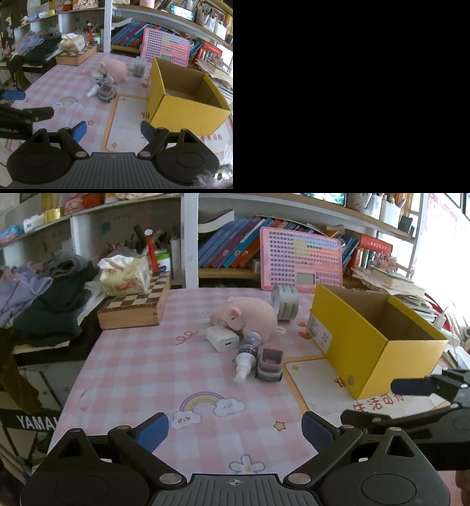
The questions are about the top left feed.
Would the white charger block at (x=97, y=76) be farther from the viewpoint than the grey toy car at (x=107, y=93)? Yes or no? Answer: yes
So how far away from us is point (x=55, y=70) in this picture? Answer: 470 mm
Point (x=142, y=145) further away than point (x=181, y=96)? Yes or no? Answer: no
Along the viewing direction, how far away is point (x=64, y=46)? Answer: 513 mm
